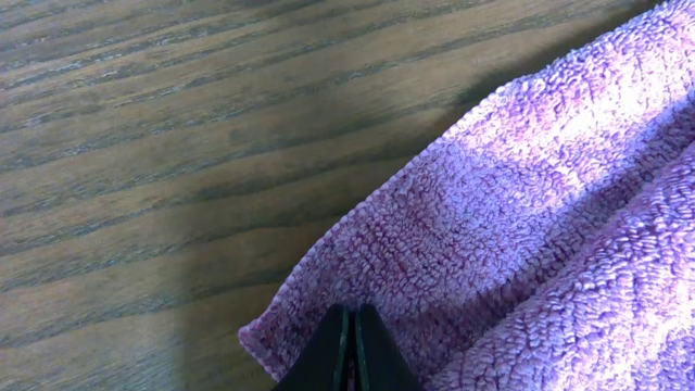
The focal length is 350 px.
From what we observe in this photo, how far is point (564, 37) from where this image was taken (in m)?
0.110

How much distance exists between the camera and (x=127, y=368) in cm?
9.5

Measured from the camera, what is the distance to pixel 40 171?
9.9 centimetres

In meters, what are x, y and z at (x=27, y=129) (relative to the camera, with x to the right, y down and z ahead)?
(-0.092, -0.019, 0.100)

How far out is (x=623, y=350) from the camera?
0.081 metres

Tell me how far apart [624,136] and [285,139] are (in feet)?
0.317

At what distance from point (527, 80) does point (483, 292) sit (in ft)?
0.200

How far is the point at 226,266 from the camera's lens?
99 millimetres

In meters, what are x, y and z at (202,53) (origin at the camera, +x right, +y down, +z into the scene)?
(-0.044, -0.043, 0.105)

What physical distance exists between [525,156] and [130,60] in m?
0.118

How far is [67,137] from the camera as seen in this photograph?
0.100m

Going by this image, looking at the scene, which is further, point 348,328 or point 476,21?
point 476,21

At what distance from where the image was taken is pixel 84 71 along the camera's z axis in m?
0.102

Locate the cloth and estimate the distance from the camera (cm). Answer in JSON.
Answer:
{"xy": [521, 206], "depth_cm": 9.6}

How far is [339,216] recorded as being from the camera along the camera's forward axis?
0.101 m

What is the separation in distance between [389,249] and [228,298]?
0.153ft

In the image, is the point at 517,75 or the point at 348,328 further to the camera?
the point at 517,75
